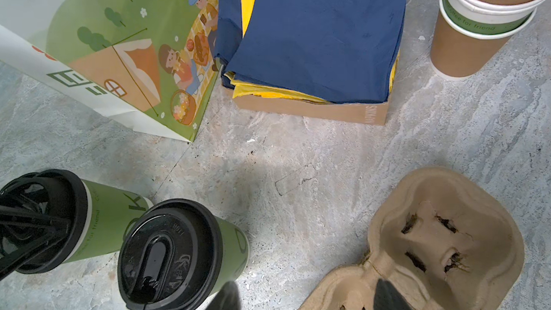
> How far is the carrier at (494, 224) in front of your fingers, counting only the direction they point? Measure in cm. Answer in JSON.
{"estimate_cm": 10}
> How far must I translate sideways so my jaws align with the carrier at (494, 224)? Measure in cm. Answer in JSON. Positive means right.
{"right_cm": 16}
